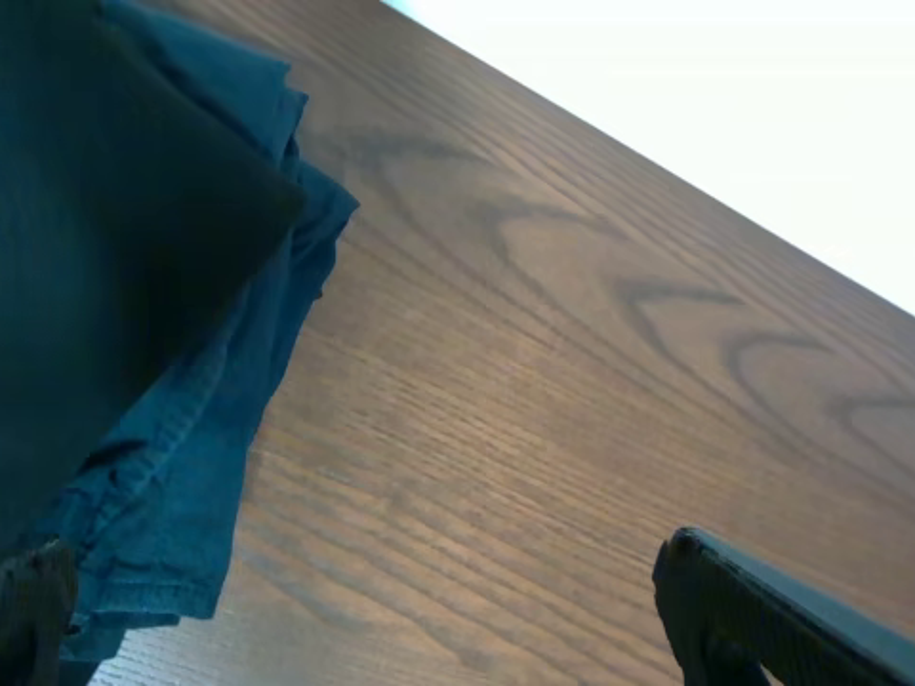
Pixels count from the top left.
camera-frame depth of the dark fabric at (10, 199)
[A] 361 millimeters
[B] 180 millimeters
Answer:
[B]
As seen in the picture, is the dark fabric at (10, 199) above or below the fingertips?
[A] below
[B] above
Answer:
[B]
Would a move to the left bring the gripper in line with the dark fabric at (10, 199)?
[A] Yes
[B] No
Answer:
[A]
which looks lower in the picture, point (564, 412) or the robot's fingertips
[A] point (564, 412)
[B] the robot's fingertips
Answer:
[B]
